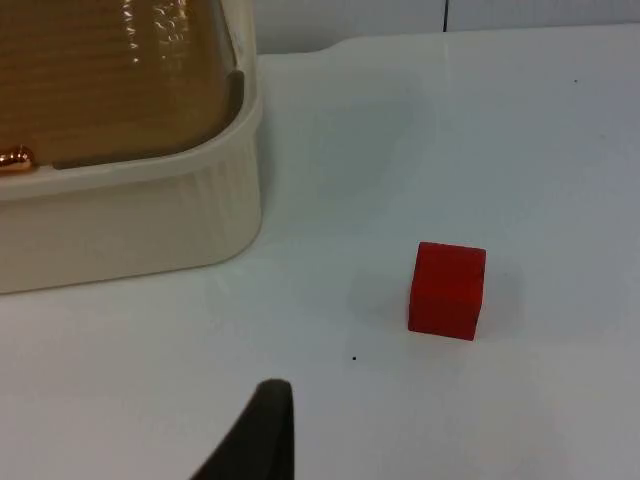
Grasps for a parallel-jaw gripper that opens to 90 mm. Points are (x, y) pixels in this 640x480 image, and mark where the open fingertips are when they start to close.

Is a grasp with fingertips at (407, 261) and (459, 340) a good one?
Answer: Yes

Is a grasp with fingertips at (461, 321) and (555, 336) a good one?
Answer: No

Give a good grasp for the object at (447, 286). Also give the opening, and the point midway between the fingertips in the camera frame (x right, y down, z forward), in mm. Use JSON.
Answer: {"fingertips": [[398, 287], [494, 301]], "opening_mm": 69, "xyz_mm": [93, 27, 449]}

